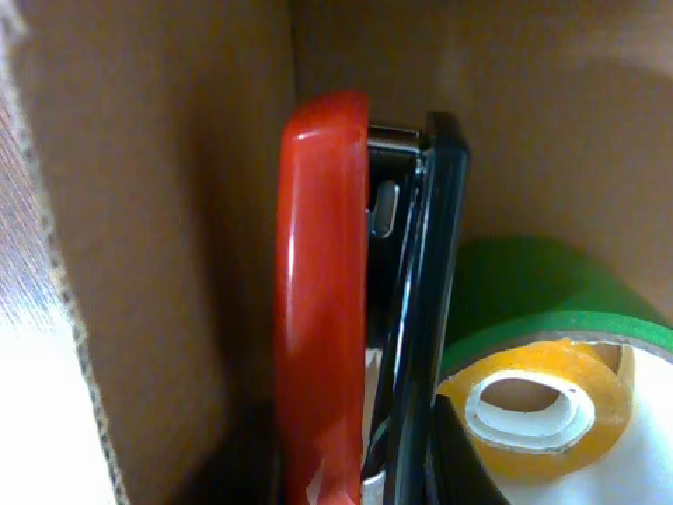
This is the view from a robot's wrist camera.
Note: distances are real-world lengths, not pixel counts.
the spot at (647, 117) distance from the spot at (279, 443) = 12.8cm
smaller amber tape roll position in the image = (527, 420)
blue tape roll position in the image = Blue tape roll not visible
